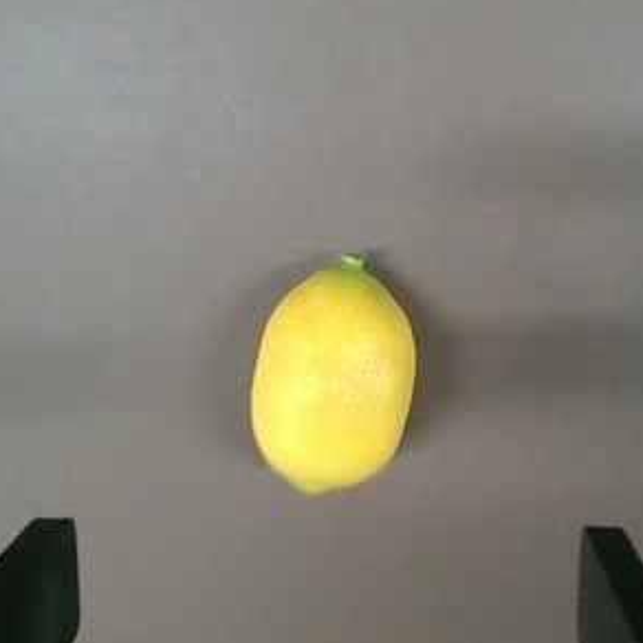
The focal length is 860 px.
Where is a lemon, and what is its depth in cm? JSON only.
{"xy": [333, 377], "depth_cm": 31.5}
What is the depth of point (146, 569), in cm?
38.4
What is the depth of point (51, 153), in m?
0.359
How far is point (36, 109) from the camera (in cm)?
35.6
